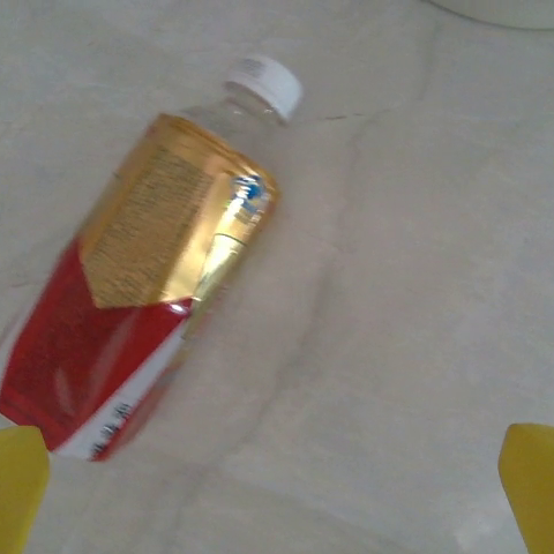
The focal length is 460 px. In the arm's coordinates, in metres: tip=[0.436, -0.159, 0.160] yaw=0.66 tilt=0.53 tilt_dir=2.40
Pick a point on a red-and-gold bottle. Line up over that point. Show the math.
Red-and-gold bottle: at (154, 272)
Where the gripper would land: (297, 366)
Error right in the picture ≈ -0.051 m
Error up in the picture ≈ 0.043 m
Picture right, in the arm's axes = (cos(yaw), sin(yaw)) = (cos(0.66), sin(0.66)) = (0.790, 0.613)
Picture up, in the arm's axes = (-sin(yaw), cos(yaw)) = (-0.613, 0.790)
Move = error right * picture right + error up * picture up = -0.051 * (0.790, 0.613) + 0.043 * (-0.613, 0.790) = (-0.067, 0.003) m
Target = tip + move = (0.436, -0.159) + (-0.067, 0.003) = (0.369, -0.156) m
Length of the move = sqrt((-0.067)^2 + 0.003^2) = 0.067 m
Lined up already (within 0.02 m)? 0.067 >= 0.02, so no
